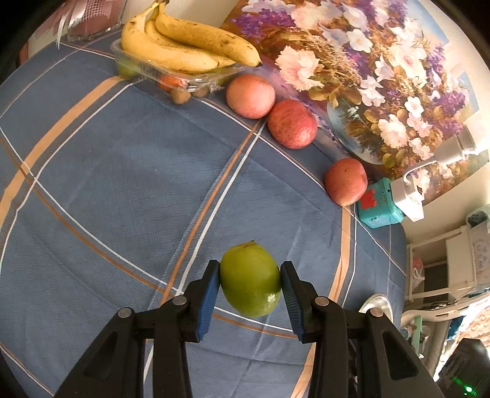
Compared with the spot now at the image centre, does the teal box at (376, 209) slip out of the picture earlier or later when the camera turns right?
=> later
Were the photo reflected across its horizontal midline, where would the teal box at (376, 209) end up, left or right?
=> right
